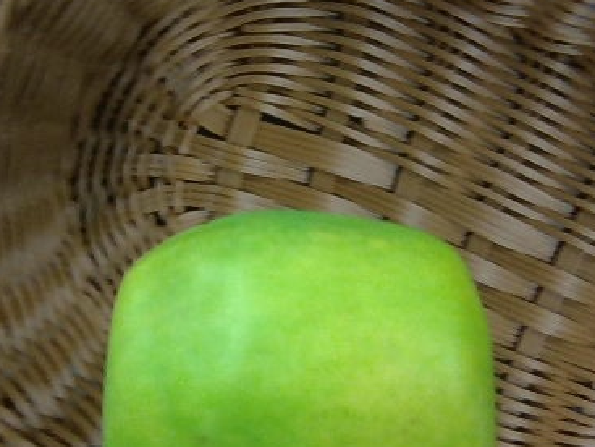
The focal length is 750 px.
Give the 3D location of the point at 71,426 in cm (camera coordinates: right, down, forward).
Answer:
(-7.1, 6.4, 23.3)

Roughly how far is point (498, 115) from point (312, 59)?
0.070 m

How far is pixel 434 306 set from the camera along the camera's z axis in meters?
0.119

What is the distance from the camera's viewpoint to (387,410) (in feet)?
0.362

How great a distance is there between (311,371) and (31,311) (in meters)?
0.154

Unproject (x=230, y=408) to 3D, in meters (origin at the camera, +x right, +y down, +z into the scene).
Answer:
(-0.010, 0.027, 0.109)

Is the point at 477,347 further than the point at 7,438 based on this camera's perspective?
No

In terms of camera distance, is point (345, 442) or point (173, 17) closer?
point (345, 442)

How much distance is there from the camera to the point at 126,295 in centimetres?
12.9

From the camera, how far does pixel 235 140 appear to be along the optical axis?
0.262 metres

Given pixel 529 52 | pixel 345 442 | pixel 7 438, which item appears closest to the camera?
pixel 345 442

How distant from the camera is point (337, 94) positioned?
26.4 cm

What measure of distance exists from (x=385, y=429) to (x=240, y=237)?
3.9cm

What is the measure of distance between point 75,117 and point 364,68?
0.102 m

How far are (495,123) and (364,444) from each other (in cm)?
18.7

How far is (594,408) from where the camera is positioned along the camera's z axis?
0.289 m

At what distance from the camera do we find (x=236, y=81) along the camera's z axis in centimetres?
25.8

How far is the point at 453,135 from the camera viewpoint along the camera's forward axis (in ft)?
0.892

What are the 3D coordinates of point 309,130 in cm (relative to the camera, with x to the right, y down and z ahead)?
(0.4, -3.3, 26.7)

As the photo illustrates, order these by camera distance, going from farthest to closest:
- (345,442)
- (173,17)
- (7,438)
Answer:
(173,17), (7,438), (345,442)

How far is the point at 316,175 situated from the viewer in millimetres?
268

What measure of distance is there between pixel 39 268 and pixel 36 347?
0.087 ft

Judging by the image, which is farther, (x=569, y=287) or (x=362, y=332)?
(x=569, y=287)
